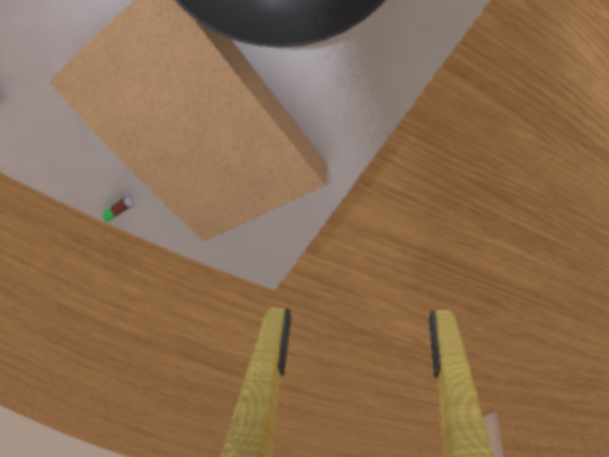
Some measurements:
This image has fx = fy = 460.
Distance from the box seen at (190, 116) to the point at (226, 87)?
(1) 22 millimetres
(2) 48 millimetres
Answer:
(2)
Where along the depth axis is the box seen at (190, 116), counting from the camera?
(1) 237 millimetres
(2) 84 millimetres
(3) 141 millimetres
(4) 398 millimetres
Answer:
(4)
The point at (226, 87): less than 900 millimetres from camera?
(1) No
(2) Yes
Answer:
(2)
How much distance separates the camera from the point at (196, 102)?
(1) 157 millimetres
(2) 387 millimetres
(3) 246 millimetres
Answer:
(2)
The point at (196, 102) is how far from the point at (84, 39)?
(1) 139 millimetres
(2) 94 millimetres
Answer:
(1)
